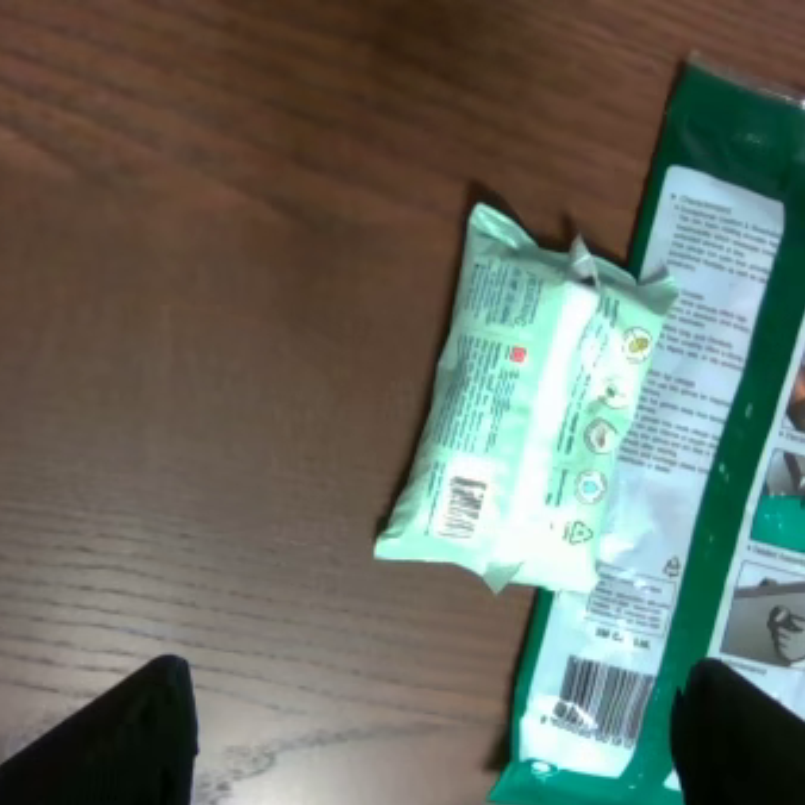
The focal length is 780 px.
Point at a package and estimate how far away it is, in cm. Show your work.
Pixel: (501, 508)
Edges: (481, 575), (578, 239)
Apparent size = √((578 − 481)² + (575 − 239)²) = 350 px
True size ≈ 12.8 cm
Depth = focal length × true size / apparent size = 780 × 12.8 / 350 = 28.5 cm
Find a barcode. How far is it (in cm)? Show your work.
Pixel: (606, 691)
Edges: (561, 691), (644, 713)
Apparent size = √((644 − 561)² + (713 − 691)²) = 86 px
True size ≈ 3.6 cm
Depth = focal length × true size / apparent size = 780 × 3.6 / 86 = 32.7 cm
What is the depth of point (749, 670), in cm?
31.5
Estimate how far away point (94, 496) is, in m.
0.271
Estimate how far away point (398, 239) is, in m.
0.287
